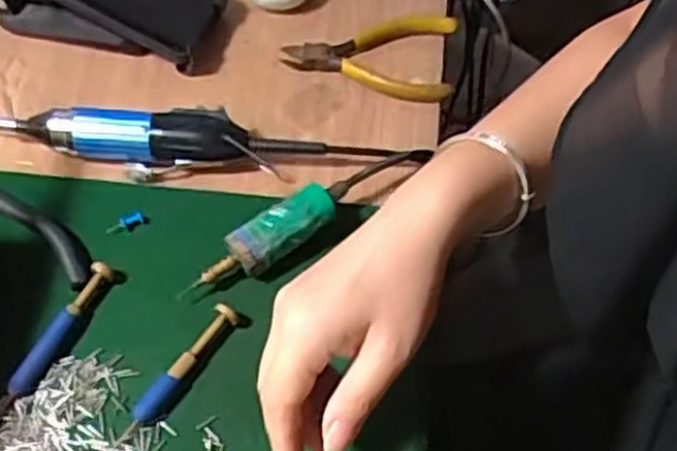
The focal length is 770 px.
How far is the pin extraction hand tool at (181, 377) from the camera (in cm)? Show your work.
Edge pixels: (232, 308), (124, 441)
Actual span across the line of sight ≈ 9.4 cm
Span in pixels = √((232 − 124)² + (441 − 308)²) = 171 px
Distance from the camera = focal length × actual span ÷ span in pixels = 770 × 9.4 ÷ 171 = 42.3 cm
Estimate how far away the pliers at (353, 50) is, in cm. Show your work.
Edge pixels: (281, 60), (457, 23)
Actual span across the line of sight ≈ 13.3 cm
Span in pixels = √((457 − 281)² + (60 − 23)²) = 180 px
Distance from the camera = focal length × actual span ÷ span in pixels = 770 × 13.3 ÷ 180 = 56.9 cm
